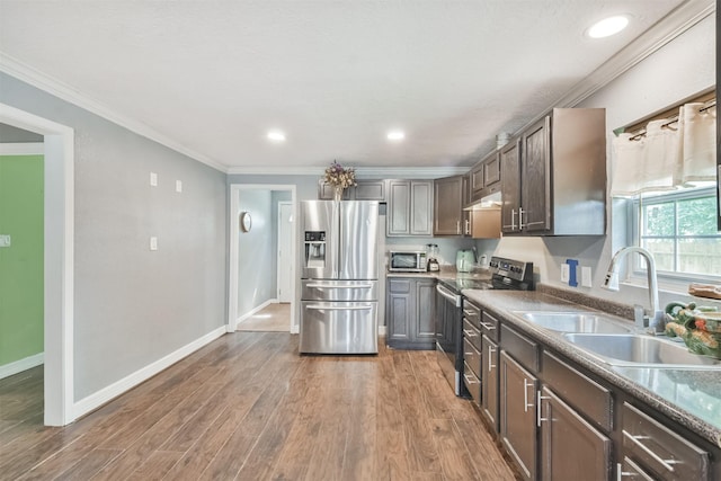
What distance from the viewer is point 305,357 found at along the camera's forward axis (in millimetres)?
3742

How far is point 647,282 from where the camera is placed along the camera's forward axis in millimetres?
1738

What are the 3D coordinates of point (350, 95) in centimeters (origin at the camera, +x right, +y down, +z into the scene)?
(-7, -103, 228)

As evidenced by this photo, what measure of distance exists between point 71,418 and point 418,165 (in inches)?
166

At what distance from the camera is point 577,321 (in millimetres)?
1884

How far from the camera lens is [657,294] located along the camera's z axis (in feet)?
4.99

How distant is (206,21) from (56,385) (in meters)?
2.61

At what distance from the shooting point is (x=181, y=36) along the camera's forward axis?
1.64 m

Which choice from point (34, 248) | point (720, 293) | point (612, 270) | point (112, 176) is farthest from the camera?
point (34, 248)

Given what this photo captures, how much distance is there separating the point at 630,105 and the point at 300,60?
1.86m

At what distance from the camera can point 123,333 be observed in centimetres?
280

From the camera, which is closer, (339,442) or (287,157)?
(339,442)

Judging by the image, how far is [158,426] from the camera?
2318 millimetres

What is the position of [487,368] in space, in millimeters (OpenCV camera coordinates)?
(874, 885, 2227)

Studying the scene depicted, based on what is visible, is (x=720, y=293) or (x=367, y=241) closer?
(x=720, y=293)

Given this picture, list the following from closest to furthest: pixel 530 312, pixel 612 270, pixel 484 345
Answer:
1. pixel 612 270
2. pixel 530 312
3. pixel 484 345

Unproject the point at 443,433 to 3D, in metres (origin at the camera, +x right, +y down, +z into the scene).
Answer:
(0.58, 1.35, 2.27)

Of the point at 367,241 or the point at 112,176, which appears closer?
the point at 112,176

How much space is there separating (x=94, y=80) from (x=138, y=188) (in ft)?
3.47

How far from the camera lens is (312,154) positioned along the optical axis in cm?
391

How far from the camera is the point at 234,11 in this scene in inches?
57.7

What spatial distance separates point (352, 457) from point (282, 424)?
64 cm

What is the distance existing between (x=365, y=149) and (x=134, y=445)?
3.21m
